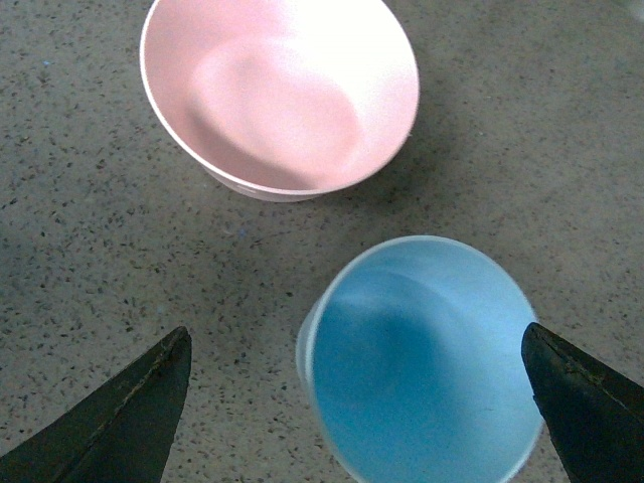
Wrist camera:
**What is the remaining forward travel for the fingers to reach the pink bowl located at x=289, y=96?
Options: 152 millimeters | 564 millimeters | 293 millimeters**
152 millimeters

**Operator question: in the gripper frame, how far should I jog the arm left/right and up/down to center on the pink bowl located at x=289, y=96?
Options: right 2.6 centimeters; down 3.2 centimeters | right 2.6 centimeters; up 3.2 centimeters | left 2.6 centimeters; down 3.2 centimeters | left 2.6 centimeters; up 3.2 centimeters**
left 2.6 centimeters; up 3.2 centimeters

